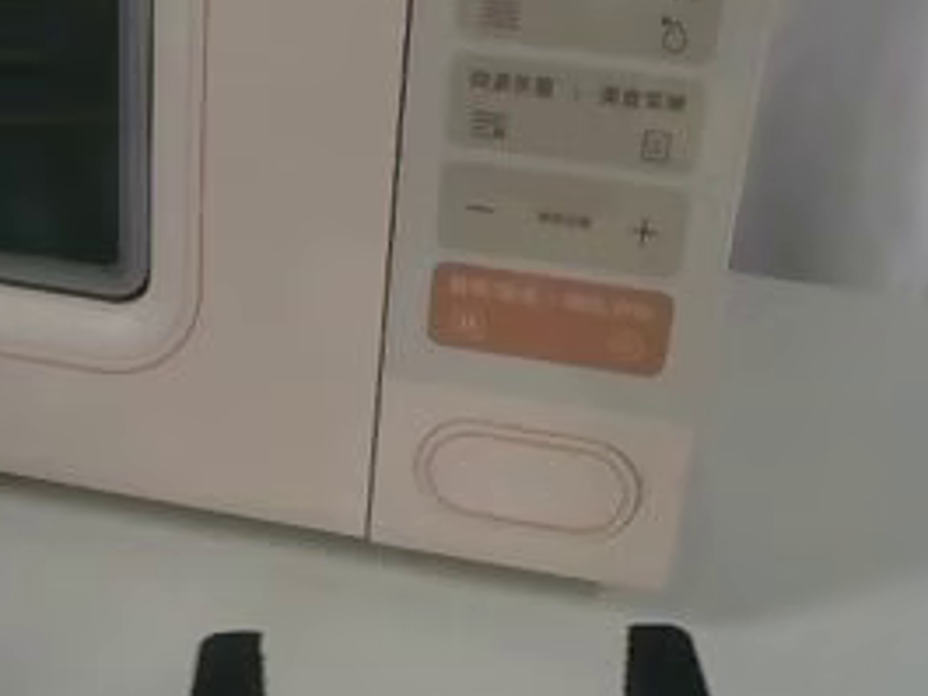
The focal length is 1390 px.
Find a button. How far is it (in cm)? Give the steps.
Position in the image: (527, 477)
Edges: (416, 458), (637, 497)
Size in pixels = sqrt((637 - 416)**2 + (497 - 458)**2) = 224 px
Real size ~ 5.7 cm
Depth = focal length * real size / size in pixels = 1390 * 5.7 / 224 = 35.4 cm
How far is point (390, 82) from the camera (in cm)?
32.2
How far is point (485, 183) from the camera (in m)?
0.326
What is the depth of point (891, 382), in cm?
51.0
